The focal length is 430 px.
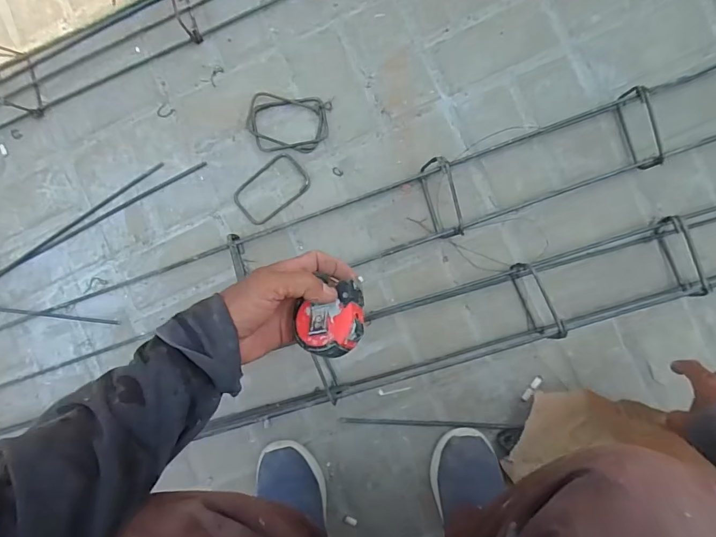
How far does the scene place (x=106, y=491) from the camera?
278 millimetres

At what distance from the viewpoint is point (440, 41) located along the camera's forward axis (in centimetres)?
70.8

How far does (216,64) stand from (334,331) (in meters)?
0.57

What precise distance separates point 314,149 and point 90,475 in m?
0.57

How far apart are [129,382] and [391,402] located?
0.50m

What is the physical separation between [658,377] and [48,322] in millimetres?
1026

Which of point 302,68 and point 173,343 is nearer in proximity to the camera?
point 173,343

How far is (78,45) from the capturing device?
737 mm

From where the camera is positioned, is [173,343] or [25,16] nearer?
[173,343]

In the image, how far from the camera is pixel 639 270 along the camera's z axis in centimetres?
71.0

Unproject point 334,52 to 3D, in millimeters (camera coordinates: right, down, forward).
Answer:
(-41, -362, 713)

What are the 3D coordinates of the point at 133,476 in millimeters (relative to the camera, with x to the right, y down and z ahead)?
(-161, 149, 297)

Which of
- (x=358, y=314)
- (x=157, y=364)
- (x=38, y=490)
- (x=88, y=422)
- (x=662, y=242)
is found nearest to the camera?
(x=38, y=490)

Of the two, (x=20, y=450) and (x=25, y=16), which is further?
(x=25, y=16)

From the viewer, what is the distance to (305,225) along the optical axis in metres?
0.72

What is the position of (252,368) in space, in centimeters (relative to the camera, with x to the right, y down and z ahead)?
(-18.3, 17.2, 72.8)

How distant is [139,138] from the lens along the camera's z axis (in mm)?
730

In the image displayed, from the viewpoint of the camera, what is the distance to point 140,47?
72.5 centimetres

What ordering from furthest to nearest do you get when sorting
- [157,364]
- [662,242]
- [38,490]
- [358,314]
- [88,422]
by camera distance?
1. [662,242]
2. [358,314]
3. [157,364]
4. [88,422]
5. [38,490]

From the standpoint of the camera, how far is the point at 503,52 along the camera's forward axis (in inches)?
27.75

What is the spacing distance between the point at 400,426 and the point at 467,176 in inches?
16.76

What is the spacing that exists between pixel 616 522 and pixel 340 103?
2.115 feet

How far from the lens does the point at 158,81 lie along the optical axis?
72.6cm
